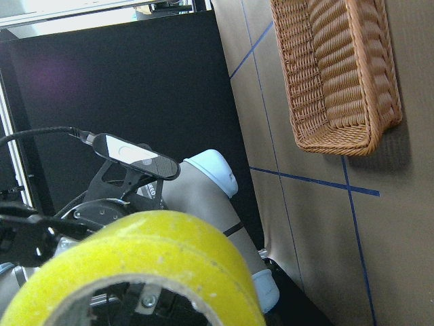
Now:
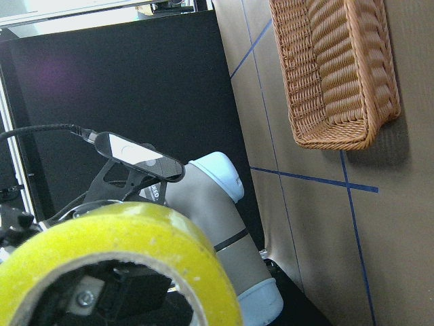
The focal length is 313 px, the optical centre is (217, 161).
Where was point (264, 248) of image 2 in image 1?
[264, 248]
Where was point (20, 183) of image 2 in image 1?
[20, 184]
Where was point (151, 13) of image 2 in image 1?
[149, 13]
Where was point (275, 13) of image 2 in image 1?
[277, 17]
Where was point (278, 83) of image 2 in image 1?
[279, 85]
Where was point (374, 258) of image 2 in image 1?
[375, 260]
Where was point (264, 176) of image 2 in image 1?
[264, 177]
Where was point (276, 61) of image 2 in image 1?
[276, 64]
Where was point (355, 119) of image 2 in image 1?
[357, 123]
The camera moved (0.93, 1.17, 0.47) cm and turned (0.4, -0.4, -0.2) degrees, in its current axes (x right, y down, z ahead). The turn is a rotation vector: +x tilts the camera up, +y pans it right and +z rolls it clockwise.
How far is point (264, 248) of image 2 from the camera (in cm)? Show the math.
Match in image 1: (264, 248)
Lens distortion: small
With the camera's turn undone = (264, 248) rotated by (-0.4, 0.4, 0.2) degrees = (266, 251)
Shift in y = 251 - 248 = 3 px, too small to triangulate
Depth ≈ 142.2 cm
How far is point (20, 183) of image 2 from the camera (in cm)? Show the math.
Match in image 1: (20, 184)
Lens distortion: small
With the camera's turn undone = (20, 184) rotated by (-0.4, 0.4, 0.2) degrees = (23, 185)
Shift in x = 23 - 20 = 3 px, too small to triangulate
Depth ≈ 125.1 cm
